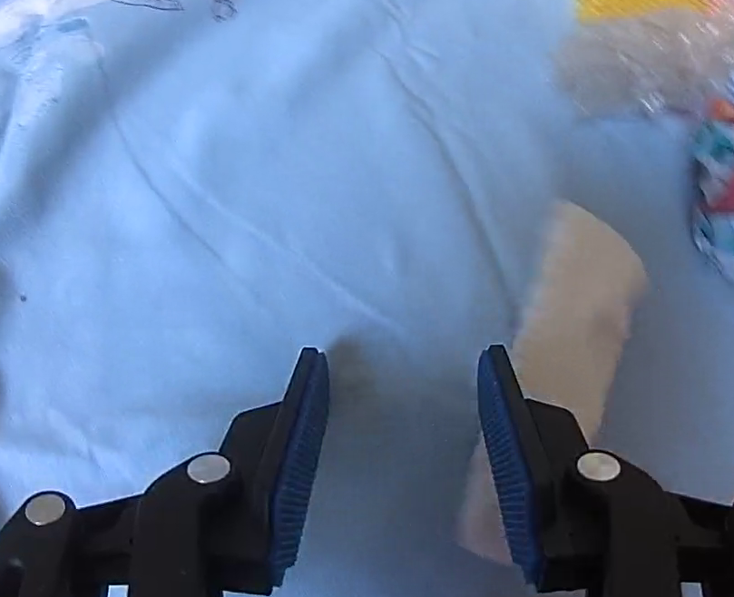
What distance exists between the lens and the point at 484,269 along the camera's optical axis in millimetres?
154

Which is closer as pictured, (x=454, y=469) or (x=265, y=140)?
(x=454, y=469)

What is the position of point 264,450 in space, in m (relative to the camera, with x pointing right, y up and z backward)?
(-0.018, -0.026, -0.094)

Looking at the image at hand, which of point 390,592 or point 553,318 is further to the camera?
point 553,318

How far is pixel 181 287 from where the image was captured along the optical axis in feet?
0.44

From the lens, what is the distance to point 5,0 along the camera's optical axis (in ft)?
0.52

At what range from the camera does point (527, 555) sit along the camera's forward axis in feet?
0.23

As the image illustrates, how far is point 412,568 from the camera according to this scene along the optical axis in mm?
115

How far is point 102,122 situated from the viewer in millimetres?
147

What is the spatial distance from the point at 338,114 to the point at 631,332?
112mm

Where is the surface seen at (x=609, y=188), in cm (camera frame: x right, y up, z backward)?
(8.4, 3.7, -17.9)

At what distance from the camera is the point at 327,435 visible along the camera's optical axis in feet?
0.41

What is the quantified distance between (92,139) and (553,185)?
145 mm

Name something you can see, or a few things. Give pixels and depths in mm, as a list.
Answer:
- blue tablecloth (193, 154): 150 mm

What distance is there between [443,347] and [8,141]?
136 mm

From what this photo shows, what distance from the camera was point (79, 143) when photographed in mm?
142

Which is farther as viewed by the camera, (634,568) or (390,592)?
(390,592)

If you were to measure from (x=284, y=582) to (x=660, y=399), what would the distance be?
0.11 meters
